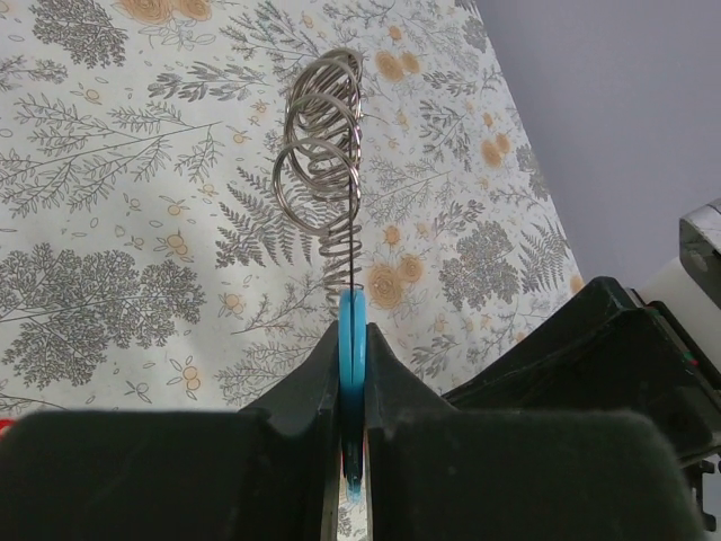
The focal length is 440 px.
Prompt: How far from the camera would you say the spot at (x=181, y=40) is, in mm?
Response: 358

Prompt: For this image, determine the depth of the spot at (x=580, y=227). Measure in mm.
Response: 687

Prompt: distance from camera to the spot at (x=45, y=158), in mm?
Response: 281

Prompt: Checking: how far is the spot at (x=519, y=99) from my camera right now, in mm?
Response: 702

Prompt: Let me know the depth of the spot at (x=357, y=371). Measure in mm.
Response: 104

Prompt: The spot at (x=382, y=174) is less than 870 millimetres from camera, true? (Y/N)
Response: Y

